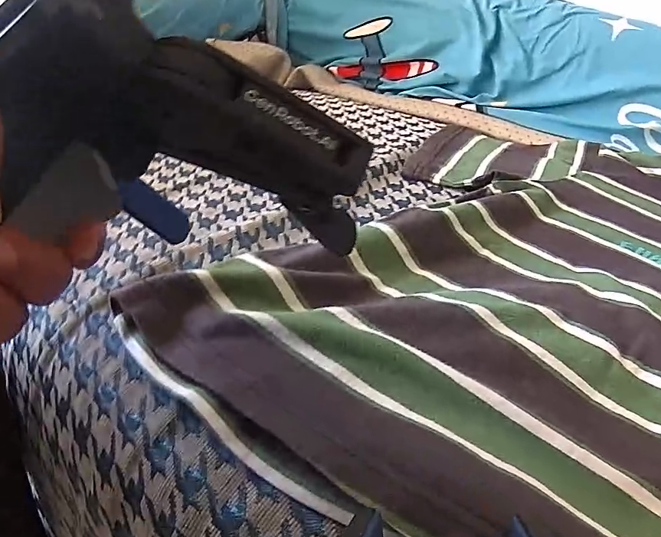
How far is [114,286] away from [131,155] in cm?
13.4

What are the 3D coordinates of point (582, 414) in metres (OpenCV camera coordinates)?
(0.106, 0.060, 0.220)

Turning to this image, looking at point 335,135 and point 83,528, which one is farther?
point 83,528

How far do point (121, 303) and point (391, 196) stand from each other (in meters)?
0.24

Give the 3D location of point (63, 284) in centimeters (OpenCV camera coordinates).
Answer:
(-9.3, 0.1, 18.5)

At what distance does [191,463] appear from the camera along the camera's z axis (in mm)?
216

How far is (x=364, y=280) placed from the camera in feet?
1.03

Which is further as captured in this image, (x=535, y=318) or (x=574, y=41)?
(x=574, y=41)

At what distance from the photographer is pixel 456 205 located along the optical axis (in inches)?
15.36

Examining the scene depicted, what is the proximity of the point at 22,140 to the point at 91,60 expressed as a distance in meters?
0.03

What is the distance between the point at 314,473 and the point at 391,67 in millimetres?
636

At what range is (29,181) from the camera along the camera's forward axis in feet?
0.54

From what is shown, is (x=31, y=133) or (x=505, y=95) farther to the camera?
(x=505, y=95)

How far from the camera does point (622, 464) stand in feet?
0.63

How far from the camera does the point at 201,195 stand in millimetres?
435

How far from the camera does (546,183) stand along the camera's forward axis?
0.46 metres

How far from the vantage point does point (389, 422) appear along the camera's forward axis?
216mm

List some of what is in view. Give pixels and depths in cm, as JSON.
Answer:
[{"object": "T-shirt", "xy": [593, 381], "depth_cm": 24.1}]
